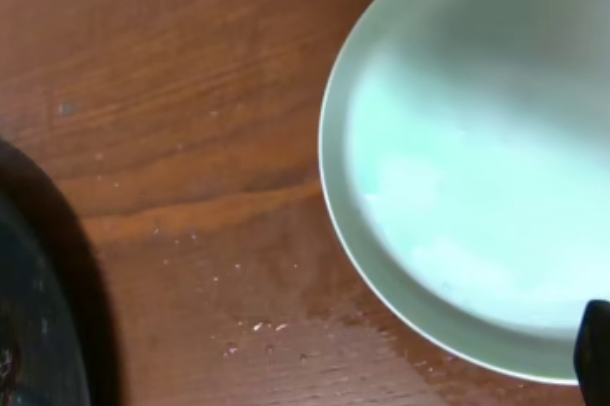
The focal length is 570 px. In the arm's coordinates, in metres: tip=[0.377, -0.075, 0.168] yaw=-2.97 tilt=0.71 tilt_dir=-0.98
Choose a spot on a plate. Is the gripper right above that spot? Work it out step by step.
Plate: pixel (577, 128)
Going straight down, the gripper lands at: (410, 301)
Error right in the image ~ 0.073 m
Error up in the image ~ 0.074 m
Image right, in the arm's axes = (cos(yaw), sin(yaw)) = (cos(-2.97), sin(-2.97)) = (-0.985, -0.171)
Image up, in the arm's axes = (-sin(yaw), cos(yaw)) = (0.171, -0.985)
Move = error right * image right + error up * image up = 0.073 * (-0.985, -0.171) + 0.074 * (0.171, -0.985) = (-0.059, -0.085) m
Target = tip + move = (0.377, -0.075) + (-0.059, -0.085) = (0.318, -0.160) m
Length of the move = sqrt((-0.059)**2 + (-0.085)**2) = 0.103 m
Lined up (within 0.02 m)? 0.103 >= 0.02, so no
